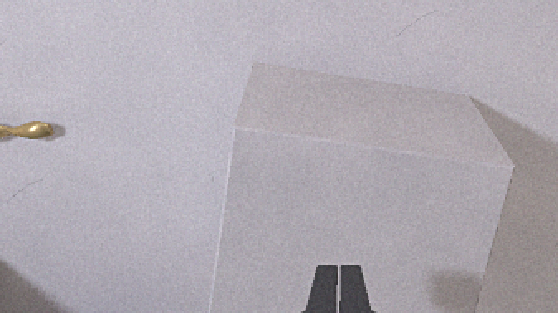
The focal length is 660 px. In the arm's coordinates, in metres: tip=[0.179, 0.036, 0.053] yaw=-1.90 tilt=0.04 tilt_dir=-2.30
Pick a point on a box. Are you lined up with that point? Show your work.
Box: pixel (356, 199)
Spot straight below the gripper: (335, 222)
Gap right in the image ≈ 0.006 m
Gap up in the image ≈ 0.007 m
Image right, in the arm's axes = (cos(yaw), sin(yaw)) = (cos(-1.90), sin(-1.90)) = (-0.323, -0.946)
Image up, in the arm's axes = (-sin(yaw), cos(yaw)) = (0.946, -0.323)
Move = gap right * image right + gap up * image up = 0.006 * (-0.323, -0.946) + 0.007 * (0.946, -0.323) = (0.005, -0.008) m
Goal = tip + move = (0.179, 0.036) + (0.005, -0.008) = (0.184, 0.028) m
Distance to move = sqrt(0.005^2 + (-0.008)^2) = 0.009 m
Lined up (within 0.02 m)? 0.009 < 0.02, so yes
